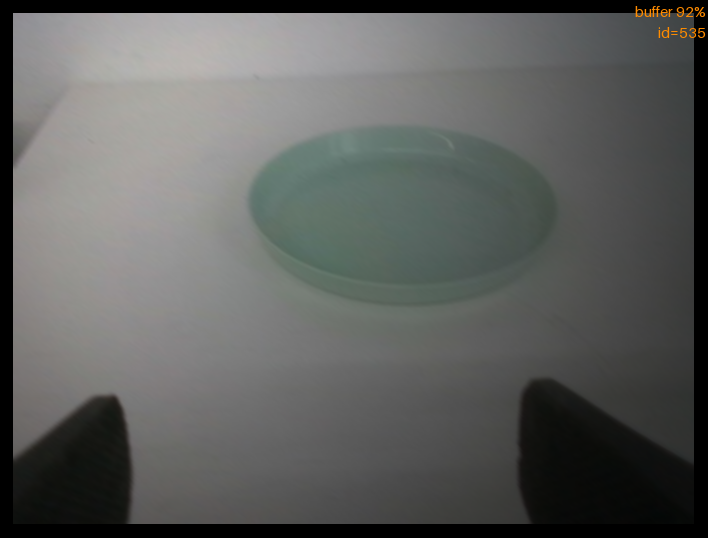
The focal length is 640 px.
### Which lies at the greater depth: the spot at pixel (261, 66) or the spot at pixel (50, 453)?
The spot at pixel (261, 66)

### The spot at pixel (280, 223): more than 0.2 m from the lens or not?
Yes

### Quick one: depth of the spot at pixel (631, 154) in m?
0.490 m

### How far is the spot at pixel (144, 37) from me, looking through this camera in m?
0.567 m

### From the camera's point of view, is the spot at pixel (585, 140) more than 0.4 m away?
Yes

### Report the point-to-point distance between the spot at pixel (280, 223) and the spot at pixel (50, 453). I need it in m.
0.319 m

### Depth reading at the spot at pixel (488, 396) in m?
0.298 m

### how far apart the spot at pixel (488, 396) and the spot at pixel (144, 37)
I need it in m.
0.453 m

